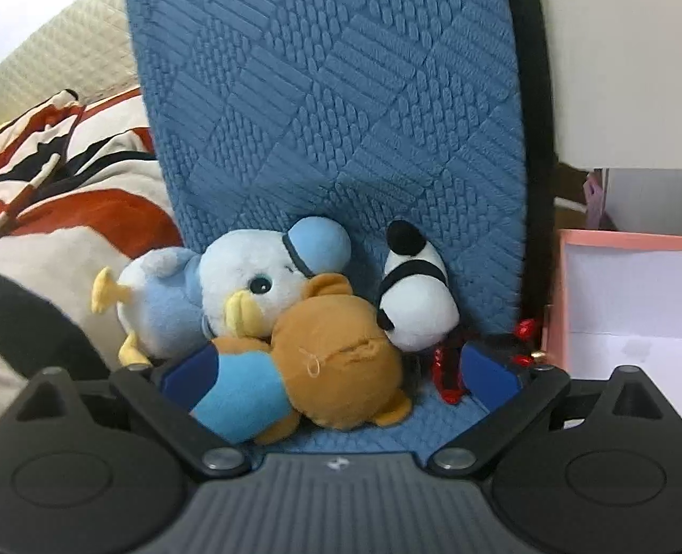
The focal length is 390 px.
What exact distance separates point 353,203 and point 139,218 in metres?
0.29

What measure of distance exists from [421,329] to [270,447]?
0.18m

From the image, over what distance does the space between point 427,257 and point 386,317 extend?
69mm

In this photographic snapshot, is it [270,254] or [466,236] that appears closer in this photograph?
[466,236]

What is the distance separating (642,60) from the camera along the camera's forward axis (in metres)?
0.19

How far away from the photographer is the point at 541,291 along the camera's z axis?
31.3 cm

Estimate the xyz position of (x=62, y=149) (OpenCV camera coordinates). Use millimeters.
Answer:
(-638, -280, 698)

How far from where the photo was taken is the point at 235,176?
366 mm

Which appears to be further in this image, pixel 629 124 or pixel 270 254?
pixel 270 254

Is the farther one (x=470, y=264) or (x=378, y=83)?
(x=470, y=264)

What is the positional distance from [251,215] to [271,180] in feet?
0.20

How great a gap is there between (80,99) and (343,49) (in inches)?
42.93

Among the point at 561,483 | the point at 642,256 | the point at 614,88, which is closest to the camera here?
the point at 561,483

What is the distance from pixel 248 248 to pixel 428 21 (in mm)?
250

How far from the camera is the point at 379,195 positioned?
33.0 cm

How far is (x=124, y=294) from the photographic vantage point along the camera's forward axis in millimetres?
352

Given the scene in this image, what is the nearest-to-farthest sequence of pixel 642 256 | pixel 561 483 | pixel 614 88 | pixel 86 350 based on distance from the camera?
1. pixel 561 483
2. pixel 614 88
3. pixel 642 256
4. pixel 86 350

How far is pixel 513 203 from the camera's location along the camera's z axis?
0.27m

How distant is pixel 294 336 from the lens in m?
0.32

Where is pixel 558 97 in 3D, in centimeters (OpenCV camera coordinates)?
(16.0, -12.8, 23.4)

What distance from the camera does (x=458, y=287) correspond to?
0.35 meters

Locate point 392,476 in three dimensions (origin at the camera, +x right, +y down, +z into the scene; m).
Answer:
(0.008, 0.031, 0.055)

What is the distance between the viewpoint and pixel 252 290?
346 mm
